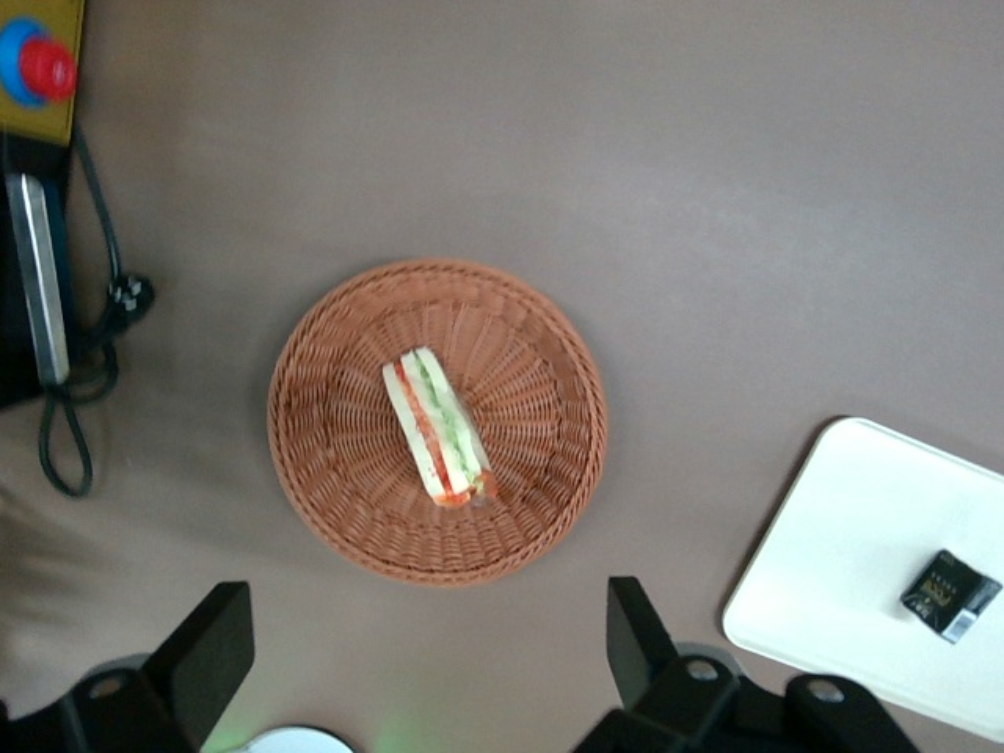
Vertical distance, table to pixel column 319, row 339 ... 4.2 cm.
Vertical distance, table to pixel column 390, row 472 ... 1.5 cm.
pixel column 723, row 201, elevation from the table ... 0.0 cm.
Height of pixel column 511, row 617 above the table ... 0.0 cm.
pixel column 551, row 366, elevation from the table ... 1.7 cm.
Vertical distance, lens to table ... 55.7 cm.
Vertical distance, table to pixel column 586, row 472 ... 5.5 cm.
